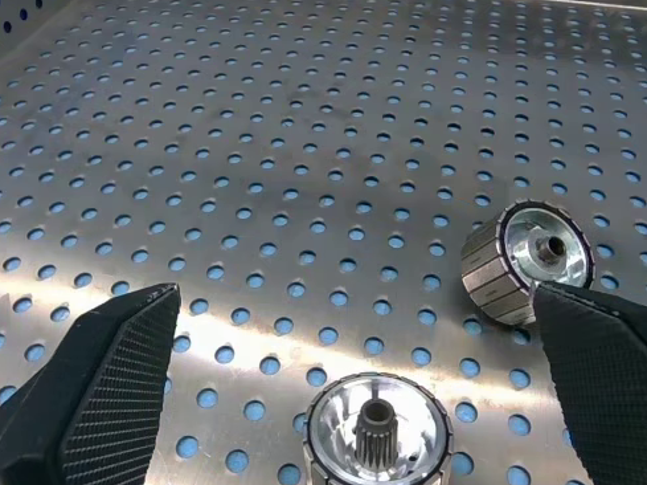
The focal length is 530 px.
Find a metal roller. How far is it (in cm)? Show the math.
Position in the image: (377, 445)
Endpoints: (306, 459), (449, 459)
Span in pixels = 449 - 306 = 143 px
Physical span ~ 3.5 cm
Distance = focal length * physical span / span in pixels = 530 * 3.5 / 143 = 13.0 cm
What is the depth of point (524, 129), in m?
0.26
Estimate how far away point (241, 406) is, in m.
0.17
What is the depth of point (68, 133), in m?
0.26
